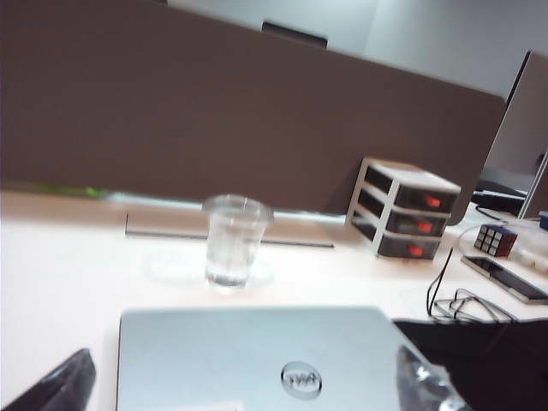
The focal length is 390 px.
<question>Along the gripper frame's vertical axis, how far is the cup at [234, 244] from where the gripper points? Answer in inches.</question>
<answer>down 7.9</answer>
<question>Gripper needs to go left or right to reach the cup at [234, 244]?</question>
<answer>left</answer>
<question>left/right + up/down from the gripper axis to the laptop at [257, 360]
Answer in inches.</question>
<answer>left 0.6 / down 9.3</answer>
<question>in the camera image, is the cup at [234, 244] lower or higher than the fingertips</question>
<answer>higher</answer>
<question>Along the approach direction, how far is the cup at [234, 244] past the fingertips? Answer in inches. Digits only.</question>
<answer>13.4</answer>
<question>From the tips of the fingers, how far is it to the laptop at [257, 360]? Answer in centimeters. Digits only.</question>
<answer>30.7</answer>
